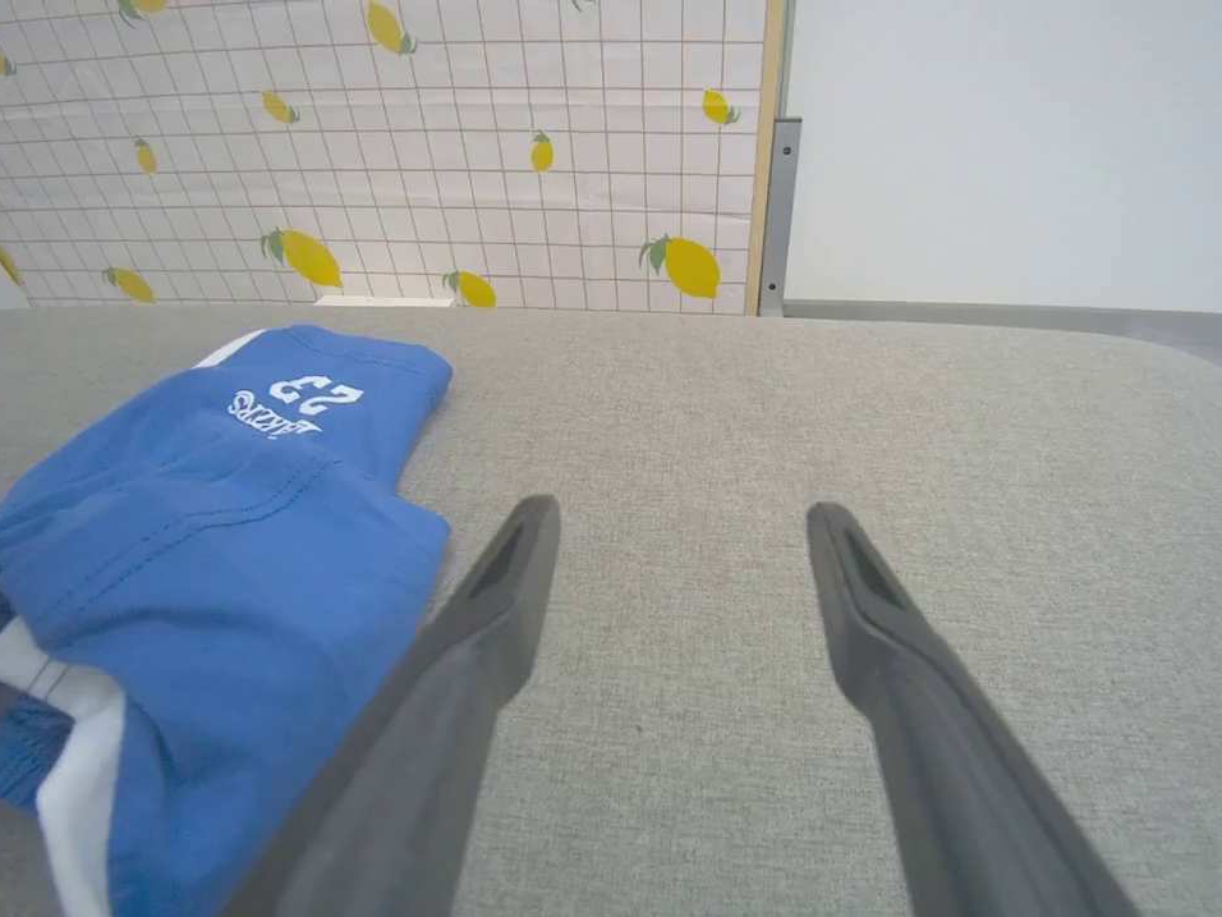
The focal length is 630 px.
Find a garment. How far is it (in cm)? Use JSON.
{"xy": [185, 586], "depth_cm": 16.1}
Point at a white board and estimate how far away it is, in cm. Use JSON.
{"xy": [1129, 155], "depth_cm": 93.8}
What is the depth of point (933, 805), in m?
0.06
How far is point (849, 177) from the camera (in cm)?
99.2
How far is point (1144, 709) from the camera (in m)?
0.21
